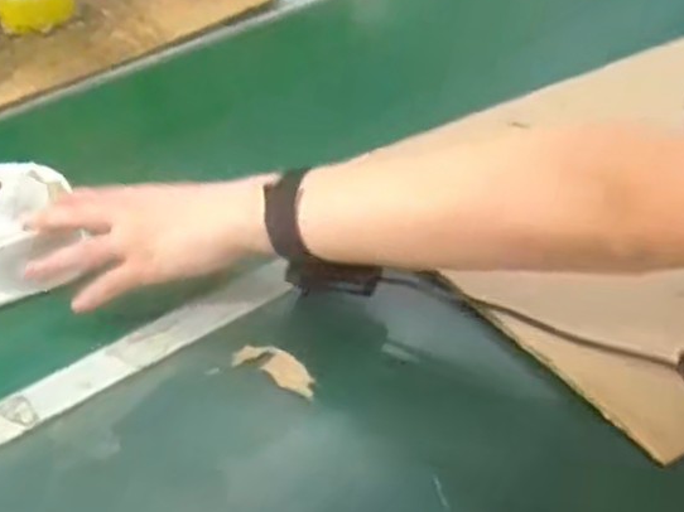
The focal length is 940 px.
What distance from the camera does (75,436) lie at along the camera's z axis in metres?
0.58

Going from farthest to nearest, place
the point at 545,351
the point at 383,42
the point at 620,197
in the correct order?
1. the point at 383,42
2. the point at 545,351
3. the point at 620,197

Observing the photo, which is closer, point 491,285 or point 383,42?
point 491,285

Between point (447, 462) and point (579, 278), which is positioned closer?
point (447, 462)

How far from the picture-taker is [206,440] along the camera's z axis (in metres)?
0.58

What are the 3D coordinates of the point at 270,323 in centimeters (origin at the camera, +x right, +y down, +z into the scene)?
(-5.2, 4.9, 67.8)

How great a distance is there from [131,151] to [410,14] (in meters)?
0.54

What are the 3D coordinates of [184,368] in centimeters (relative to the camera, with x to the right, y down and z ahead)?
(-10.7, 7.7, 63.5)

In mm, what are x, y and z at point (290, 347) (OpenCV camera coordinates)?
(-36, 64, 656)

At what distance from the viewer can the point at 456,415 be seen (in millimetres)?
590

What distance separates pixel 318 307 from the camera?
688 mm

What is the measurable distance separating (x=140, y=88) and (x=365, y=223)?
1.343ft

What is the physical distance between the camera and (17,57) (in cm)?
107.3

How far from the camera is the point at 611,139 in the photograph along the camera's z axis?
1.737 feet

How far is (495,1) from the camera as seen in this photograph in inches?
53.46

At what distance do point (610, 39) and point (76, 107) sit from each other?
2.747 feet

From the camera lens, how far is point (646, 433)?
548 millimetres

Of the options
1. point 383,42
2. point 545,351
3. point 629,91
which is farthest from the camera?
point 383,42

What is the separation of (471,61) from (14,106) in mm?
673

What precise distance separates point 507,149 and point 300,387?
20.4 cm

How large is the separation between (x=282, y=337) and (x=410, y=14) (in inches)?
29.87

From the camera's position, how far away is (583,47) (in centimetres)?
139.9

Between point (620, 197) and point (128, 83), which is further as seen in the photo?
point (128, 83)
